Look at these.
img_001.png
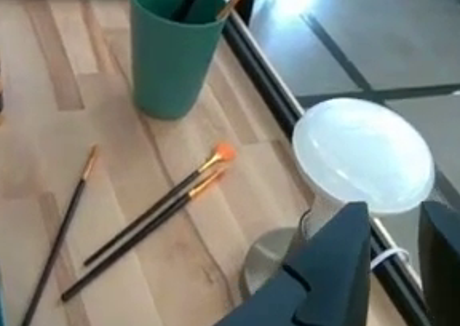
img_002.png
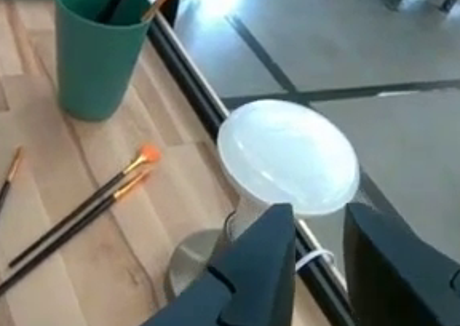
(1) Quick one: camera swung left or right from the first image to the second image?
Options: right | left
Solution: right
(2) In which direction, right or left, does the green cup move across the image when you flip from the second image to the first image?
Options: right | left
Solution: right
